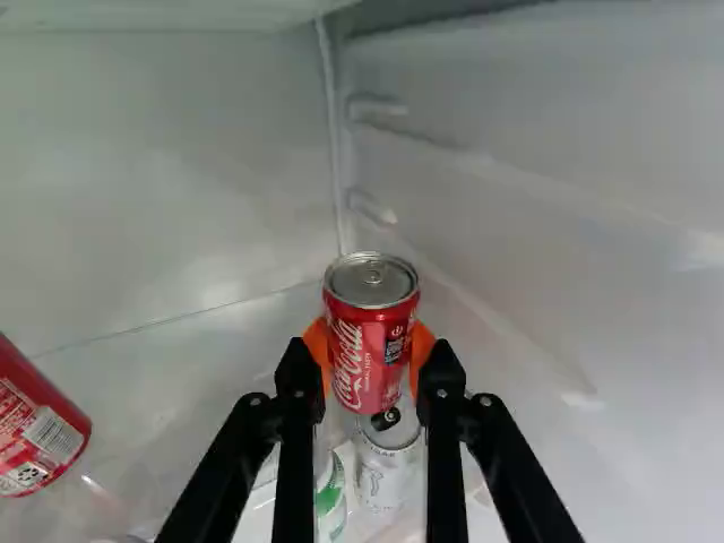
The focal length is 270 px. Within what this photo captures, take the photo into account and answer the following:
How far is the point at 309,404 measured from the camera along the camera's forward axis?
0.121 meters

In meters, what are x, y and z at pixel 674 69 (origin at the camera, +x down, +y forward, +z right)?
(-0.067, 0.078, 0.093)

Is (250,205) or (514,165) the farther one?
(250,205)

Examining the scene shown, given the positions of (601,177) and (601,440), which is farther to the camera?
(601,440)

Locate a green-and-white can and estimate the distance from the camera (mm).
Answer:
(332, 499), 209 mm

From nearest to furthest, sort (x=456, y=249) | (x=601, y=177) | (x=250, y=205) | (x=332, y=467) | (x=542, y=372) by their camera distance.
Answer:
1. (x=601, y=177)
2. (x=542, y=372)
3. (x=456, y=249)
4. (x=332, y=467)
5. (x=250, y=205)

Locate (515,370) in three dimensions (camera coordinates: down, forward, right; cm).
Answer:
(5.4, 16.8, 8.8)

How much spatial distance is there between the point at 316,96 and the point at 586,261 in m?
0.269

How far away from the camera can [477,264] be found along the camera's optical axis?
0.562 ft

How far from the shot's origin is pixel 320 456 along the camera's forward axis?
20.7cm

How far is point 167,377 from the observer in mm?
301

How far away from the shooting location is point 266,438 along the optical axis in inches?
4.49

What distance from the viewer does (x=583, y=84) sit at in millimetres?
100

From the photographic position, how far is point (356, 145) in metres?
0.263

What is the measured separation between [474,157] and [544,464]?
19.2cm

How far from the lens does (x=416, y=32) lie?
0.162 metres

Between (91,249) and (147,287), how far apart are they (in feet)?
0.174

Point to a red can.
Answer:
(371, 356)

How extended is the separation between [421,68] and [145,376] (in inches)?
15.14

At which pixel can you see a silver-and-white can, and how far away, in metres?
(378, 476), 0.210 metres
